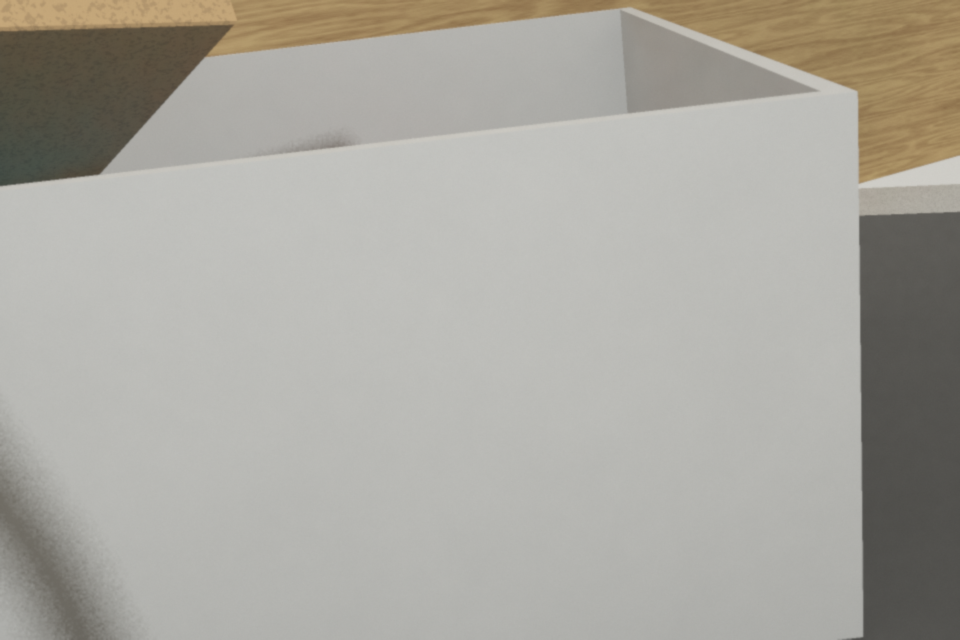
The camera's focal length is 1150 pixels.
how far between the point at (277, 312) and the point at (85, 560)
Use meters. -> 0.070 m
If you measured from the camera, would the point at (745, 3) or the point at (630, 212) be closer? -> The point at (630, 212)
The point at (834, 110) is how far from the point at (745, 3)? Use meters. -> 4.114 m
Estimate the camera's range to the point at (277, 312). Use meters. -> 0.229 m
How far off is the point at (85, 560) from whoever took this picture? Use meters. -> 0.245 m
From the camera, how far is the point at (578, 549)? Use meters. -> 0.247 m
